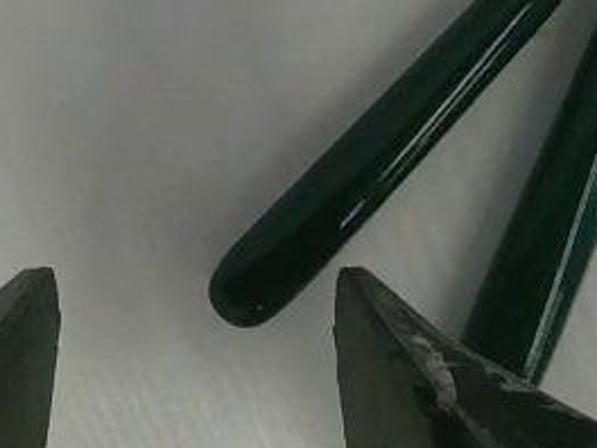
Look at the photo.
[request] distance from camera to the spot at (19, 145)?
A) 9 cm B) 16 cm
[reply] B
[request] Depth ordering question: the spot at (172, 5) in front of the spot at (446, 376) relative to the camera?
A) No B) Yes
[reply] A
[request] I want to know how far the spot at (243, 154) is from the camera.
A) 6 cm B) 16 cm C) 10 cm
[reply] B
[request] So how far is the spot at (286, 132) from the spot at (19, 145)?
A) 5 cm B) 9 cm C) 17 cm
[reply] A
